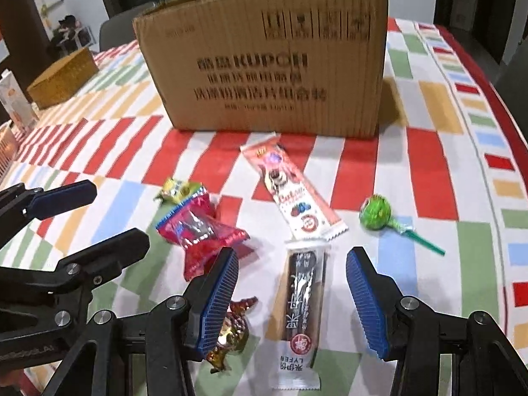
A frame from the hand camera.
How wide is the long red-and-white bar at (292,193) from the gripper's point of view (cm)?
3.5 cm

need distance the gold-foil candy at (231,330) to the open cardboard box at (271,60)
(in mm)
207 mm

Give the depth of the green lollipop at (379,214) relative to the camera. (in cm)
18.3 cm

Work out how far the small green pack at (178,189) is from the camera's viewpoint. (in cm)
22.7 cm

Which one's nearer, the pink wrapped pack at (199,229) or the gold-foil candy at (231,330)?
The gold-foil candy

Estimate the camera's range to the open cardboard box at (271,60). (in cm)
20.3 cm

